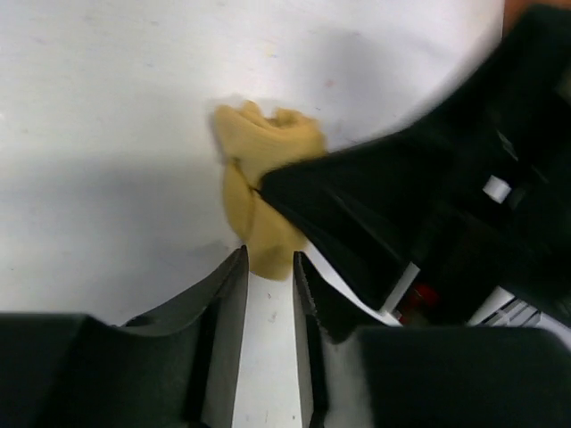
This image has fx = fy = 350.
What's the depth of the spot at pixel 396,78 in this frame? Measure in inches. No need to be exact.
It's 10 inches away.

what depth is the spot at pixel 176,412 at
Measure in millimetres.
64 millimetres, roughly.

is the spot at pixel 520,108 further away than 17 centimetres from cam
No

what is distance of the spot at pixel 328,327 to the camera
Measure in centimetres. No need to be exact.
Around 7 centimetres.

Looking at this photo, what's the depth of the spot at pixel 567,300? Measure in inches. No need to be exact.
It's roughly 4 inches from the lens.

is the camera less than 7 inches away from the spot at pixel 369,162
Yes

